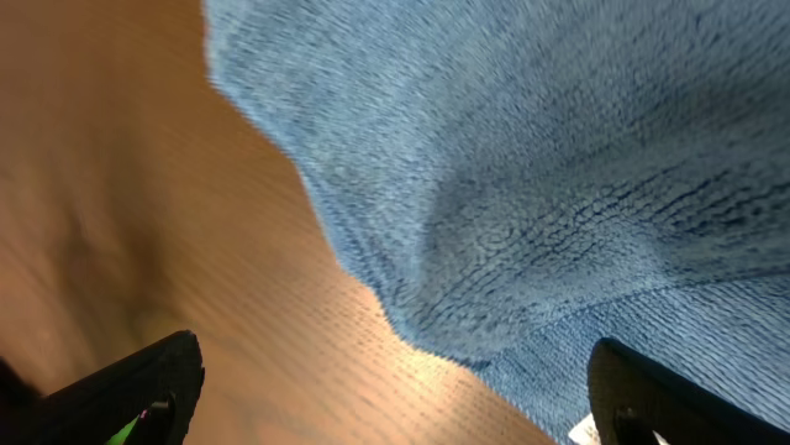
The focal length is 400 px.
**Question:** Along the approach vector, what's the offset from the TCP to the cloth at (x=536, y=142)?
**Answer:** 0.065 m

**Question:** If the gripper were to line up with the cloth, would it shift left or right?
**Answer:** right

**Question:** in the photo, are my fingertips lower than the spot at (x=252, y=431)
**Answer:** no

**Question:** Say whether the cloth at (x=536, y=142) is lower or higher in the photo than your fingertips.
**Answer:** higher

